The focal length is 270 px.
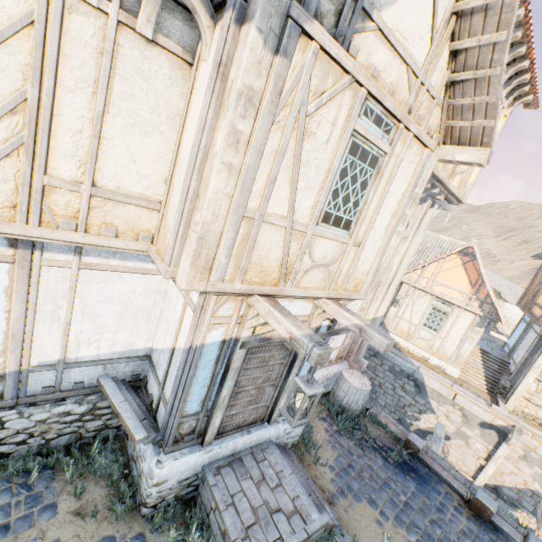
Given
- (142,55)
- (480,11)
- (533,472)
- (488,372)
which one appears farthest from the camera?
(488,372)

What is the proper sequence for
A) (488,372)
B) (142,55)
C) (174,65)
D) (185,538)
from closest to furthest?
(142,55)
(174,65)
(185,538)
(488,372)

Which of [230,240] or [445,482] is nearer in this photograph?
[230,240]

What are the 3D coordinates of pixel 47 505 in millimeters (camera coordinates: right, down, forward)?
(-3351, 3504, 4055)

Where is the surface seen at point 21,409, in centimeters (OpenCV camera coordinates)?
(-390, 216, 423)

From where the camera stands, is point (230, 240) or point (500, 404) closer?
point (230, 240)

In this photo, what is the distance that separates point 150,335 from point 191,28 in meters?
4.68

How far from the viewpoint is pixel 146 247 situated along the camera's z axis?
3781 mm

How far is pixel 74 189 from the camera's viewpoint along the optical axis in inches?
122

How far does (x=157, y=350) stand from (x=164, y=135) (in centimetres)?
364

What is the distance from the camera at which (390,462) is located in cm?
702

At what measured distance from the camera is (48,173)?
2939mm

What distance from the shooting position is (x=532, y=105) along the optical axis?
7488 mm

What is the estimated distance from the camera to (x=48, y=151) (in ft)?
9.41

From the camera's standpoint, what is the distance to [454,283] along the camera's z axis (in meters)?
13.4

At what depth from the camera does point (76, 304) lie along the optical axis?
4180 millimetres

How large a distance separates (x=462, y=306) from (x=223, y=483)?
13.4 metres

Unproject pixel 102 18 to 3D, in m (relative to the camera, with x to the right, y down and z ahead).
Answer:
(-1.68, -2.51, 2.69)

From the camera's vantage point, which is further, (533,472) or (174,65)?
(533,472)

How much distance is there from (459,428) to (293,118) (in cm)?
1474

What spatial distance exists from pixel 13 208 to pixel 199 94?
92.4 inches

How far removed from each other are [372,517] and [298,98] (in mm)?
7553

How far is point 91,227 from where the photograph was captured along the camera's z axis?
337 centimetres
